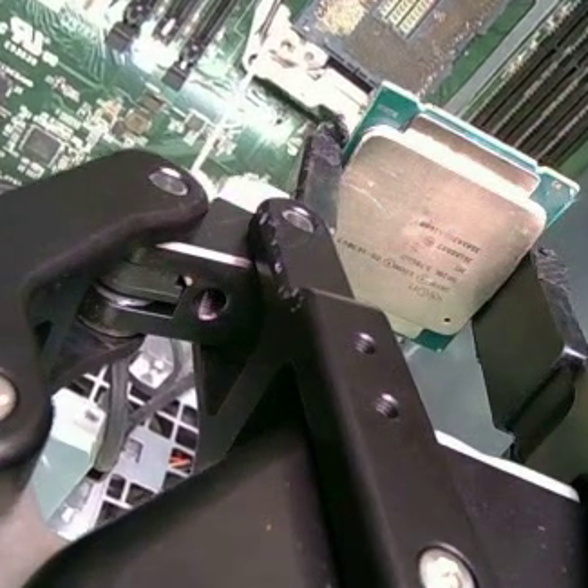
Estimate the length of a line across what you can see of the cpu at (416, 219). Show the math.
Real size ≈ 4.2 cm
Edge pixels: (340, 177), (511, 271)
Size in pixels = sqrt((511 - 340)^2 + (271 - 177)^2) = 195 px
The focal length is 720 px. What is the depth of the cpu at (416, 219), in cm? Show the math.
Distance from the camera = focal length * real size / size in pixels = 720 * 4.2 / 195 = 15.5 cm
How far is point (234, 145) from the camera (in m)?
0.26
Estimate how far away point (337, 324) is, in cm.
8.8
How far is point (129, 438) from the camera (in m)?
0.30
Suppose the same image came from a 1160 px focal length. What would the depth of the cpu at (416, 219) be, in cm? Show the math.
Distance from the camera = focal length * real size / size in pixels = 1160 * 4.2 / 195 = 25.0 cm
